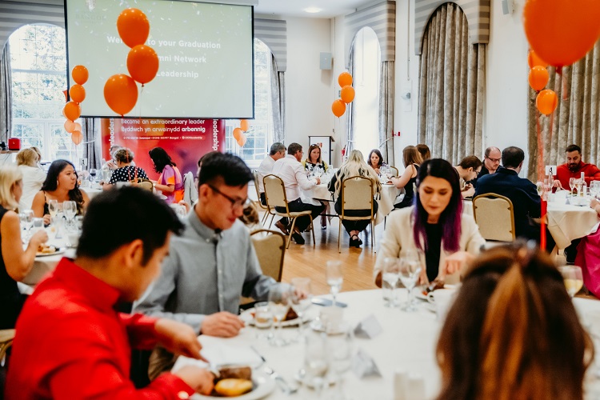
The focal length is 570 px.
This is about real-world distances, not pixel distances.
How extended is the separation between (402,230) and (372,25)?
891cm

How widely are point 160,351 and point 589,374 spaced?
1355 mm

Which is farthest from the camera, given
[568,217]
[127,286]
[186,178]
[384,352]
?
[186,178]

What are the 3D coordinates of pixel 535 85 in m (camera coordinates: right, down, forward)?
(2.68, -1.30, 6.52)

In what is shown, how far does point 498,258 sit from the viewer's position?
0.84 m

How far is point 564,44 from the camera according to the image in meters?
3.09

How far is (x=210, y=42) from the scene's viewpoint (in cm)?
1016

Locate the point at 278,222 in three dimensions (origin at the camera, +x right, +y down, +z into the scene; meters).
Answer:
(-0.30, 0.32, 8.02)

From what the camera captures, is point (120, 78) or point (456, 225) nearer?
point (456, 225)

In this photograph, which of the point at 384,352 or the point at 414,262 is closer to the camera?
the point at 384,352

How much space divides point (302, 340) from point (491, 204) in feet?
11.7

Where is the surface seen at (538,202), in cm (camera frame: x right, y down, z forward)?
(211, 2, 509)

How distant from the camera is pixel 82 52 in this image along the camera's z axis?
940cm

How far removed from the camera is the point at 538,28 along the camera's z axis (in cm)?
311

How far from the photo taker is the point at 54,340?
120cm

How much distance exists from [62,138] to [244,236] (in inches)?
381

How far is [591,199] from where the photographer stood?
517 centimetres

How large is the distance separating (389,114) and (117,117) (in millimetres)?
4931

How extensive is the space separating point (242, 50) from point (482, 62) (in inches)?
166

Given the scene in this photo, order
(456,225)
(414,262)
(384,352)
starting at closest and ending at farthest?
(384,352)
(414,262)
(456,225)

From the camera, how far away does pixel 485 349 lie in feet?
2.59

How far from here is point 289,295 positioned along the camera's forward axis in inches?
73.2

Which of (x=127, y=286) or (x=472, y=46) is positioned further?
(x=472, y=46)
